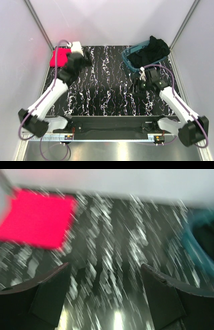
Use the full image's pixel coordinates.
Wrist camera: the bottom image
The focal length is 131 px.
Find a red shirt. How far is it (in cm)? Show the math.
Location: (37, 221)
Opposite edges: (8, 214), (70, 224)
Size in pixels = √((70 - 8)² + (224 - 214)²) = 63 px
Real size ≈ 24.5 cm
Distance = focal length · real size / size in pixels = 131 · 24.5 / 63 = 50.9 cm
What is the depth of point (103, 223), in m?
0.52
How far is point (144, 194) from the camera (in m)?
0.55
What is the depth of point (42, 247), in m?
0.46
